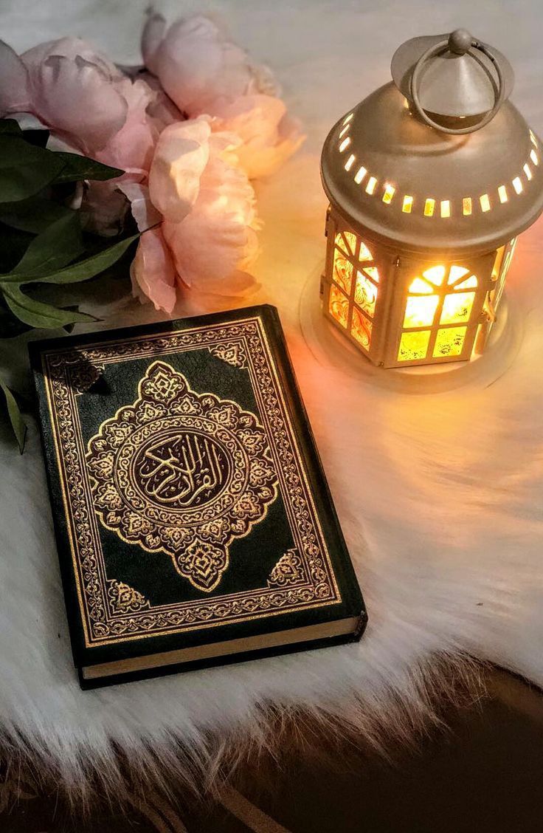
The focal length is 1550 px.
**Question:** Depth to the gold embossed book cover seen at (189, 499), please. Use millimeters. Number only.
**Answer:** 859

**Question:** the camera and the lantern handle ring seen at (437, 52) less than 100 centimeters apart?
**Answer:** yes

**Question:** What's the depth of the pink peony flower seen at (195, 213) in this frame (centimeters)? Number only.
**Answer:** 86.7

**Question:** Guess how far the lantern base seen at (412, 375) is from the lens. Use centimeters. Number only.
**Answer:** 92.0

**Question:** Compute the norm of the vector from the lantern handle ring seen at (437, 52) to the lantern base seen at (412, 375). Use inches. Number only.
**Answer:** 8.3

